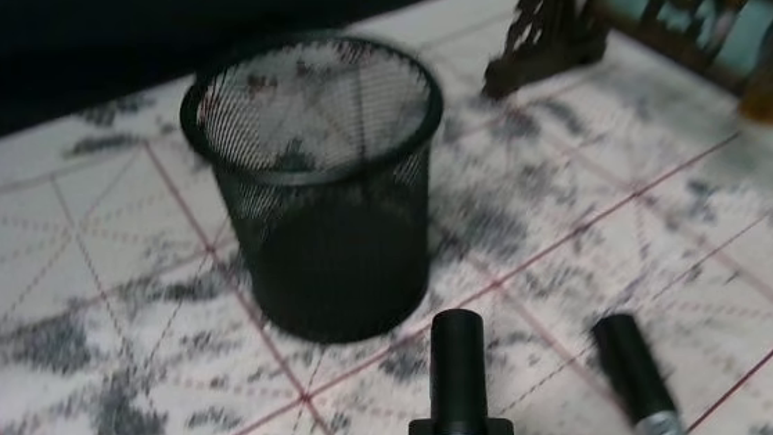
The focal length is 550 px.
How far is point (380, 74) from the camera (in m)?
0.219
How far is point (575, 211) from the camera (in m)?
0.291
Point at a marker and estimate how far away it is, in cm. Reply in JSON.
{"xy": [457, 373], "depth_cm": 16.7}
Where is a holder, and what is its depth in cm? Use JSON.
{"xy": [319, 179], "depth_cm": 16.2}
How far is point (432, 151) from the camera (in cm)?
32.1
